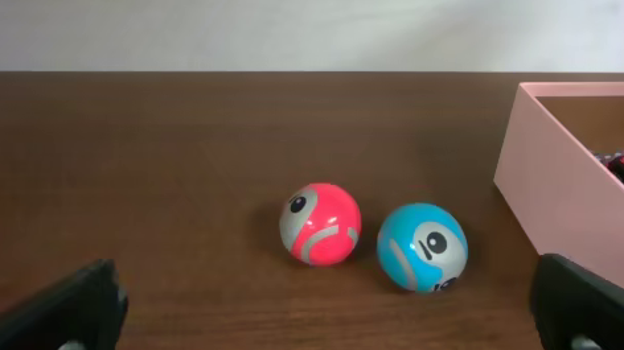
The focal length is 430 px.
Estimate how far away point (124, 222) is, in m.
0.348
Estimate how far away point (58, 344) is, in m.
0.074
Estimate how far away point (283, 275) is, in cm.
30.5
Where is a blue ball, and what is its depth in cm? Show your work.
Position in the image: (423, 246)
Endpoints: (390, 215), (454, 279)
Size in the image = sqrt((454 - 390)^2 + (279 - 215)^2) = 91 px
Actual size ≈ 5.6 cm
Distance from the camera = focal length * actual size / size in the image = 430 * 5.6 / 91 = 26.5 cm
